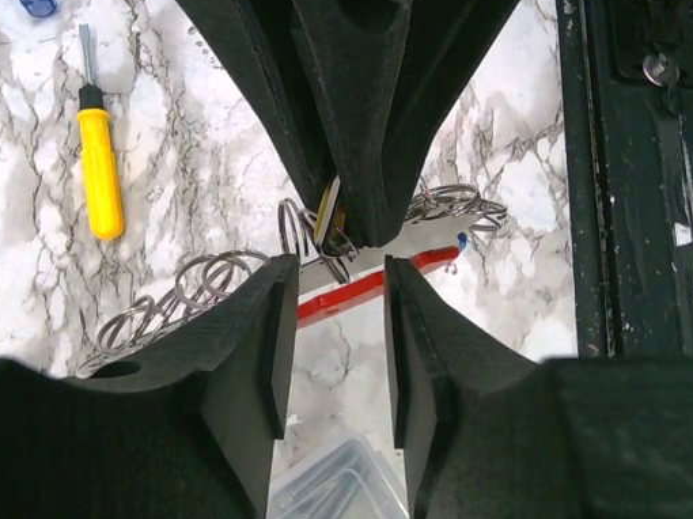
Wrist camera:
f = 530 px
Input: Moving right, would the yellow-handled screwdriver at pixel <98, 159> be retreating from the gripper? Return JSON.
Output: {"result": false}
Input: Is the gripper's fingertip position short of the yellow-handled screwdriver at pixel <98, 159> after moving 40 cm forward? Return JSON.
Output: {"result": false}
